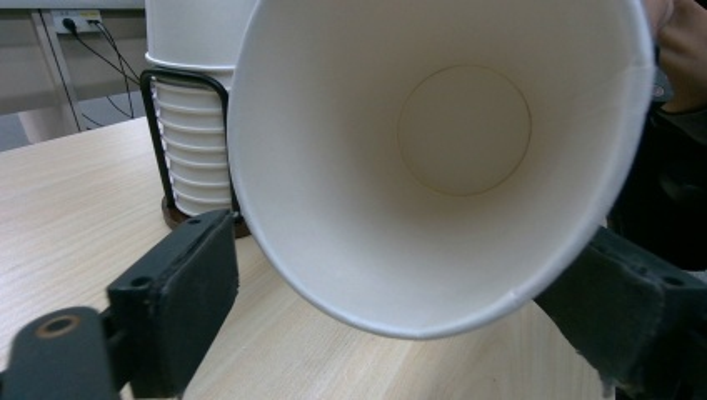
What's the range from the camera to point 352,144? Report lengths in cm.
13.2 centimeters
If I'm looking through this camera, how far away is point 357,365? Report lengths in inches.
8.1 inches
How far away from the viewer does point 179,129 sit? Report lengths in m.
0.255 meters
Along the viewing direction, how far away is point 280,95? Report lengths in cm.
11.1 centimeters
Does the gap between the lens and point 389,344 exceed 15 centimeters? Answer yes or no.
yes
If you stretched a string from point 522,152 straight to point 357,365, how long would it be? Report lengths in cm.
14.6 centimeters
